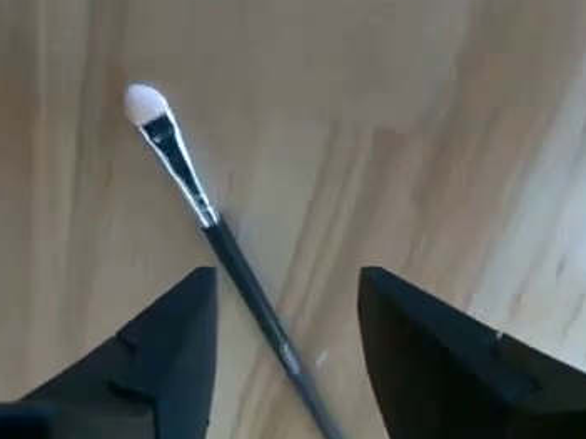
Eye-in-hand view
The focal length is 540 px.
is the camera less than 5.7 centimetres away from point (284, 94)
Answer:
no
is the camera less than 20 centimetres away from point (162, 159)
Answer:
yes
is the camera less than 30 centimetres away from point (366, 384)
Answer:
yes
